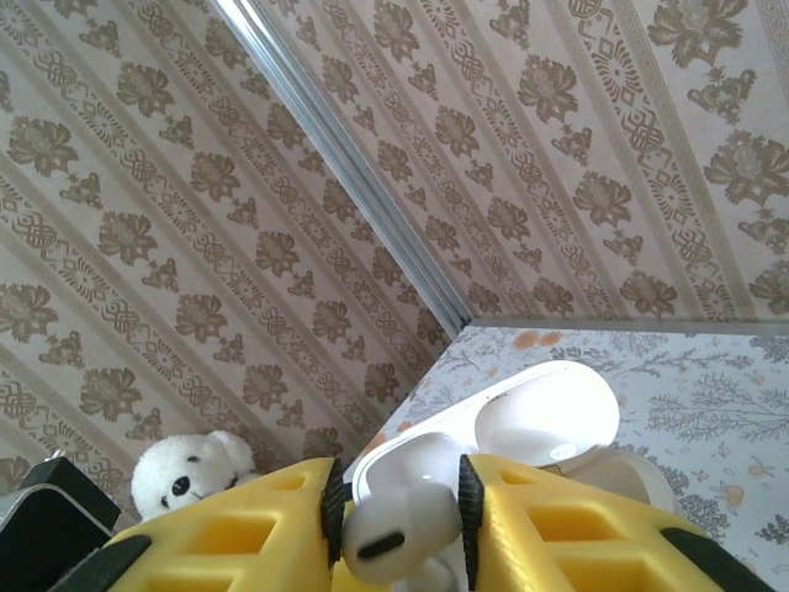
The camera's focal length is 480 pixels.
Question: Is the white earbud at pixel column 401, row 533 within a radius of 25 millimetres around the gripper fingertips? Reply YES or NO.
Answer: YES

